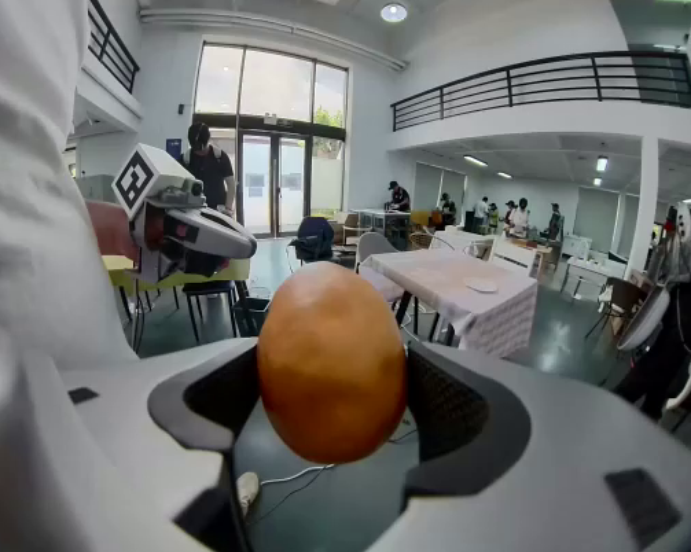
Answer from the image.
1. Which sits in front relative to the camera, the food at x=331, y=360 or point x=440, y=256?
That would be the food at x=331, y=360.
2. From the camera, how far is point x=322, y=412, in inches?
Close to 3.3 in.
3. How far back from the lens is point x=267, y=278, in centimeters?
It's 274.6 cm away.
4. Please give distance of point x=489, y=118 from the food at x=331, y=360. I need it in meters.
roughly 4.502 m
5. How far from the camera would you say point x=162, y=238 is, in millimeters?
191 mm, roughly.
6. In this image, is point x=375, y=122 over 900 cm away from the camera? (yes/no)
no
